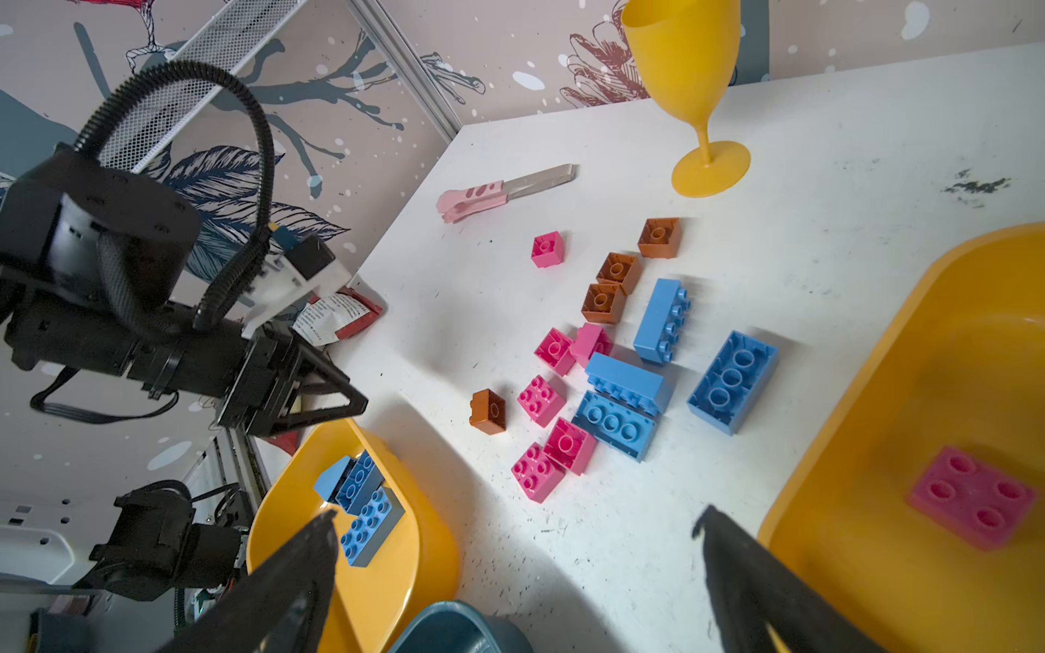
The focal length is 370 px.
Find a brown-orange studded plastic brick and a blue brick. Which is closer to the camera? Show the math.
Brown-orange studded plastic brick: pixel (662, 229), depth ~ 35.9 cm
Blue brick: pixel (724, 398), depth ~ 26.5 cm
Comparison: 26.5 < 35.9
Answer: blue brick
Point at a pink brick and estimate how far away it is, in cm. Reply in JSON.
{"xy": [952, 481], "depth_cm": 18.3}
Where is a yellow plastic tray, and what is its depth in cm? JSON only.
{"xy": [382, 592], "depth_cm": 34.7}
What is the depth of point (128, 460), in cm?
63.1
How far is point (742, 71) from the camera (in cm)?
43.2
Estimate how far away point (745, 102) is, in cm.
41.2
